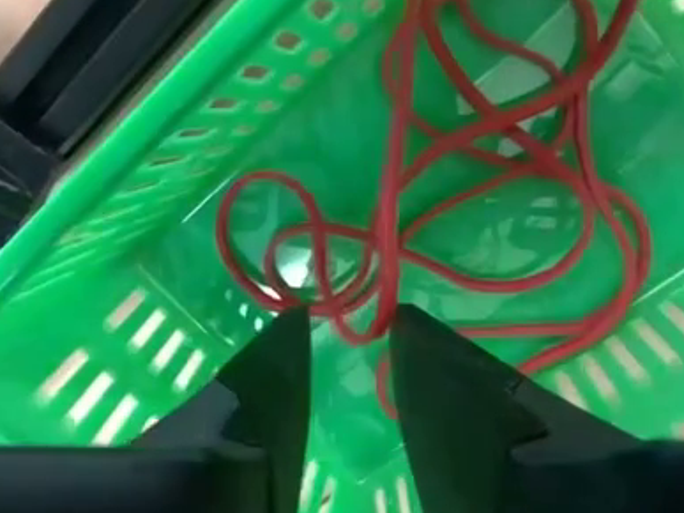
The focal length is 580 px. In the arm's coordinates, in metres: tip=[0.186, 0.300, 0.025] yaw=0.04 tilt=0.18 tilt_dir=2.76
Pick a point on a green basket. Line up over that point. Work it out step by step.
Green basket: pixel (177, 280)
Going straight down, the gripper lands at: (366, 281)
Error right in the picture ≈ -0.046 m
Error up in the picture ≈ -0.001 m
Picture right, in the arm's axes = (cos(yaw), sin(yaw)) = (cos(0.04), sin(0.04)) = (0.999, 0.040)
Picture up, in the arm's axes = (-sin(yaw), cos(yaw)) = (-0.040, 0.999)
Move = error right · picture right + error up · picture up = -0.046 · (0.999, 0.040) + (-0.001) · (-0.040, 0.999) = (-0.046, -0.003) m
Target = tip + move = (0.186, 0.300) + (-0.046, -0.003) = (0.140, 0.297) m
Length of the move = √((-0.046)² + (-0.003)²) = 0.046 m
Lined up already (within 0.02 m)? 0.046 ≥ 0.02, so no
